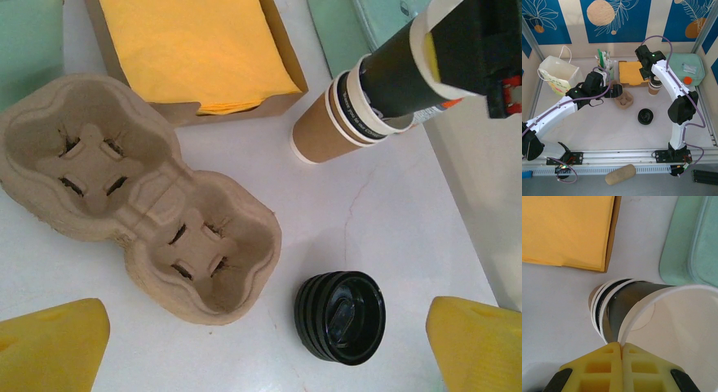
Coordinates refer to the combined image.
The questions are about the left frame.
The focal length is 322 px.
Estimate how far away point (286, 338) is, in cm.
34.0
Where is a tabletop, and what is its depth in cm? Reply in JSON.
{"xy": [375, 221], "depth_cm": 46.4}
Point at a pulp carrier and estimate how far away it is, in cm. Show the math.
Position in the image: (146, 204)
Opposite edges: (17, 103), (261, 288)
Size in the image = √((261 − 17)² + (288 − 103)²) = 306 px
Actual size ≈ 21.0 cm
Distance = focal length × actual size ÷ size in the image = 322 × 21.0 ÷ 306 = 22.1 cm
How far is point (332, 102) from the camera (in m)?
0.336
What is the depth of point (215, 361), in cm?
29.8
